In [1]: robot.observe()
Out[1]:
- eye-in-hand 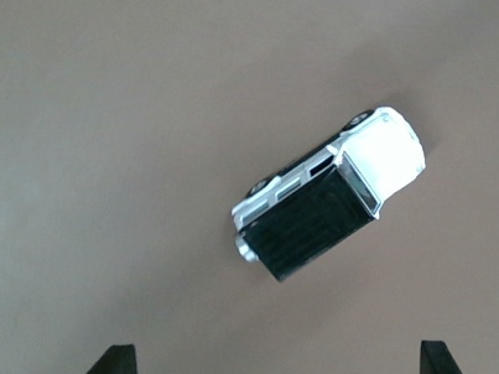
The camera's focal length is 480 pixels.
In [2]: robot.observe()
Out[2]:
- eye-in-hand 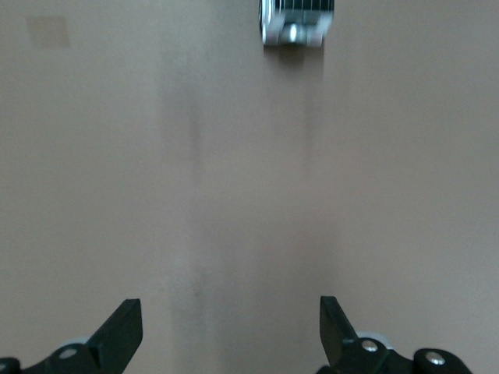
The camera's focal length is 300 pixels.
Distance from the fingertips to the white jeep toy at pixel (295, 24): 199 millimetres.
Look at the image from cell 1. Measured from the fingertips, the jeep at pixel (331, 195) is 132 millimetres away.
